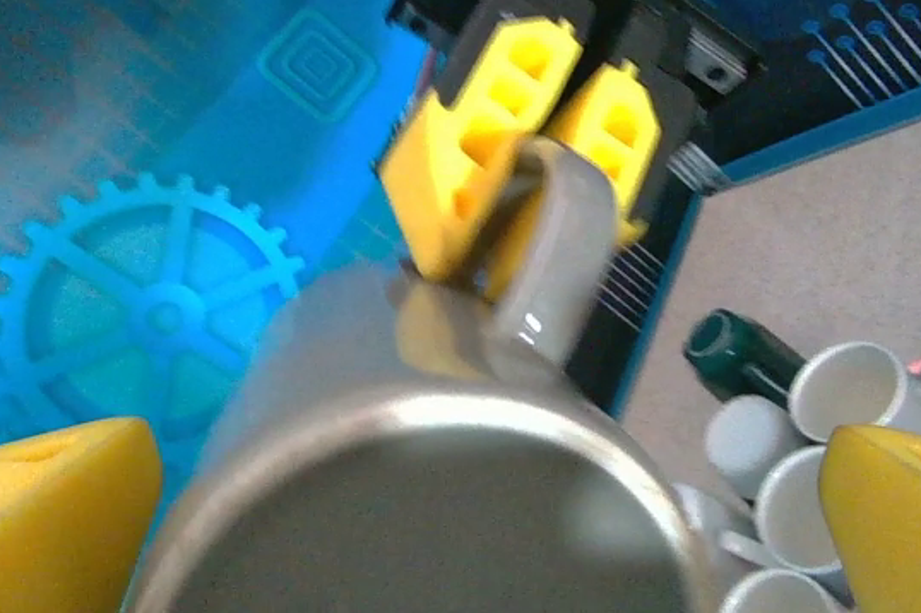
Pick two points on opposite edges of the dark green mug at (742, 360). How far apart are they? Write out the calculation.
True size ≈ 7.5 cm
Endpoints: (723, 400), (760, 325)
Size in pixels = √((760 − 723)² + (400 − 325)²) = 84 px
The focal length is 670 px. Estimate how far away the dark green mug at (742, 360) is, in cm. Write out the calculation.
Depth = focal length × true size / size in pixels = 670 × 7.5 / 84 = 59.8 cm
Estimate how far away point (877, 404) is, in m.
0.455
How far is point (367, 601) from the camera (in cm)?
6.4
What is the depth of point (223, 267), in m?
0.671
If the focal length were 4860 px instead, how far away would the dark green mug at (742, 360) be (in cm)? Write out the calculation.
Depth = focal length × true size / size in pixels = 4860 × 7.5 / 84 = 433.9 cm
